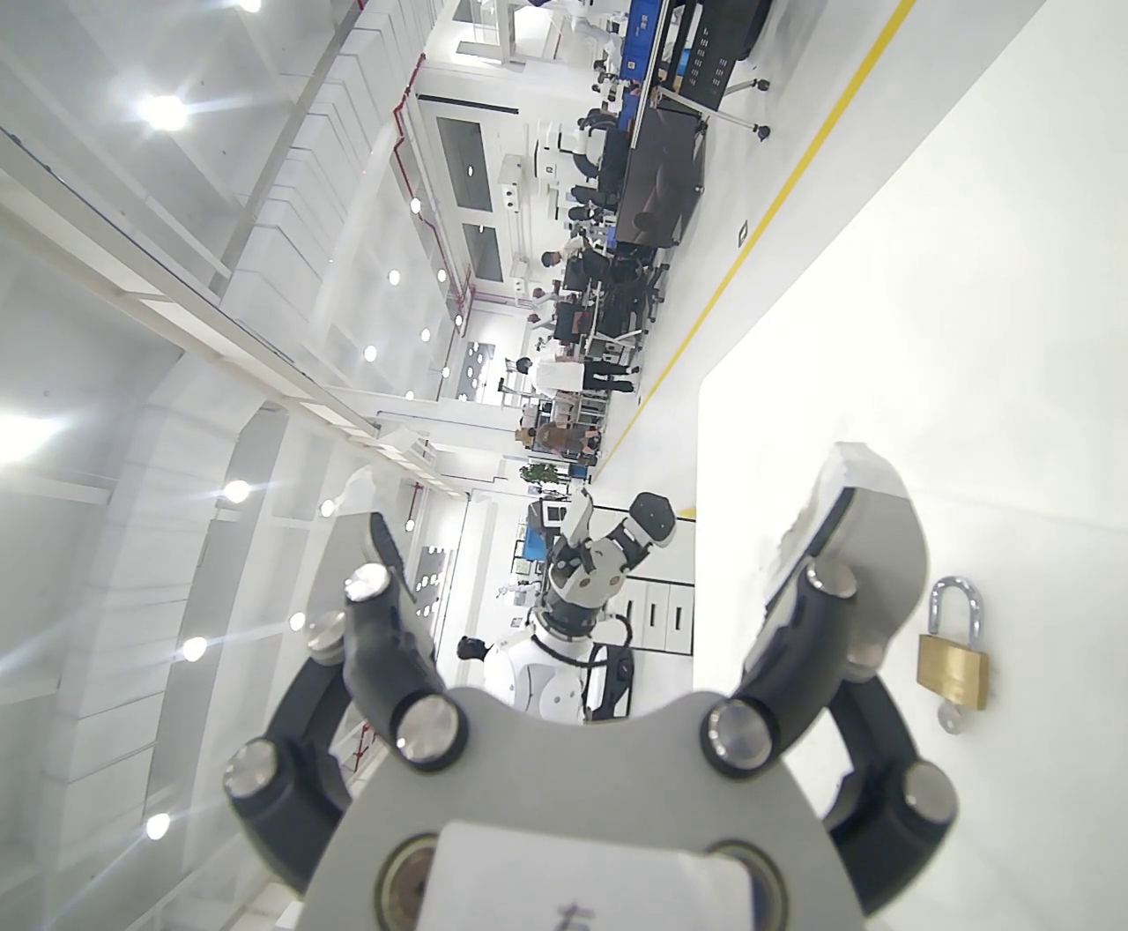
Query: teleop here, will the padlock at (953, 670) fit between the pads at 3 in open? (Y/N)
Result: Y.
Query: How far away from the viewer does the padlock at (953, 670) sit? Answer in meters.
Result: 0.25 m.
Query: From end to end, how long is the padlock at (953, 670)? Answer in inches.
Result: 3 in.
